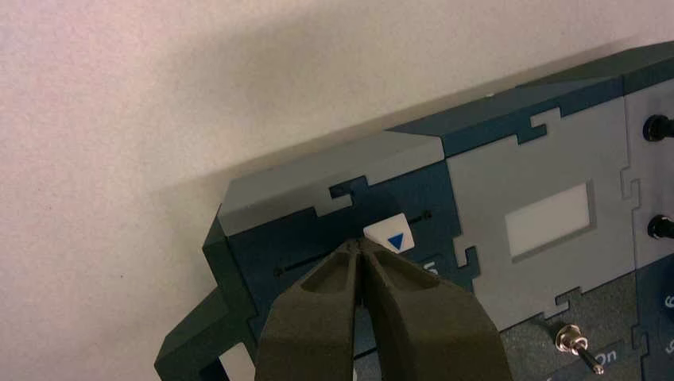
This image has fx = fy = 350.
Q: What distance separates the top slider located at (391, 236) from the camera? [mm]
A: 145 mm.
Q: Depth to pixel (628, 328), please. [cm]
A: 20.1 cm.
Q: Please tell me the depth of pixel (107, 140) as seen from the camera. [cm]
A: 19.9 cm.
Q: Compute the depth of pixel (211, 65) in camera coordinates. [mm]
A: 204 mm.
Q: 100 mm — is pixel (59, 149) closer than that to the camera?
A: No.
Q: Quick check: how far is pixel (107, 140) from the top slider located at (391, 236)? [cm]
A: 17.2 cm.
